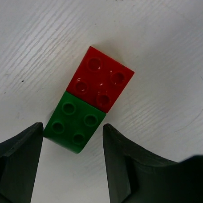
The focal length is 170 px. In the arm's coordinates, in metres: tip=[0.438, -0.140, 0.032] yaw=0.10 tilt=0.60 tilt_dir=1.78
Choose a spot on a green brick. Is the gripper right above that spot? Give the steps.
Green brick: at (74, 122)
Where the gripper would land: (71, 126)
Gap right in the image ≈ 0.006 m
Gap up in the image ≈ 0.016 m
Image right, in the arm's axes = (cos(yaw), sin(yaw)) = (cos(0.10), sin(0.10)) = (0.995, 0.100)
Image up, in the arm's axes = (-sin(yaw), cos(yaw)) = (-0.100, 0.995)
Move = gap right × image right + gap up × image up = 0.006 × (0.995, 0.100) + 0.016 × (-0.100, 0.995) = (0.004, 0.017) m
Target = tip + move = (0.438, -0.140) + (0.004, 0.017) = (0.442, -0.123) m
Length of the move = √(0.004² + 0.017²) = 0.017 m
Lined up (within 0.02 m)? 0.017 < 0.02, so yes
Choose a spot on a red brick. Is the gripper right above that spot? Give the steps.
Red brick: at (100, 78)
Where the gripper would land: (71, 126)
Gap right in the image ≈ 0.022 m
Gap up in the image ≈ 0.045 m
Image right, in the arm's axes = (cos(yaw), sin(yaw)) = (cos(0.10), sin(0.10)) = (0.995, 0.100)
Image up, in the arm's axes = (-sin(yaw), cos(yaw)) = (-0.100, 0.995)
Move = gap right × image right + gap up × image up = 0.022 × (0.995, 0.100) + 0.045 × (-0.100, 0.995) = (0.017, 0.047) m
Target = tip + move = (0.438, -0.140) + (0.017, 0.047) = (0.455, -0.093) m
Length of the move = √(0.017² + 0.047²) = 0.050 m
Lined up (within 0.02 m)? 0.050 ≥ 0.02, so no
